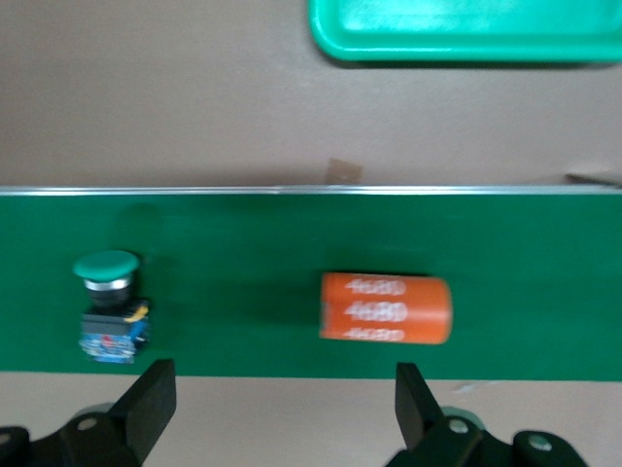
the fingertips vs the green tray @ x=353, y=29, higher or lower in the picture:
lower
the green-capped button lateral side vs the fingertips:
left
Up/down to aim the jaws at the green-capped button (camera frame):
up
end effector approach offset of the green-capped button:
9.8 cm
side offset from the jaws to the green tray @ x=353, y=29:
right 4.2 cm
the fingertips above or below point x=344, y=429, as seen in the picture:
above
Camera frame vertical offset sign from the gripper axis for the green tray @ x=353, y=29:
up
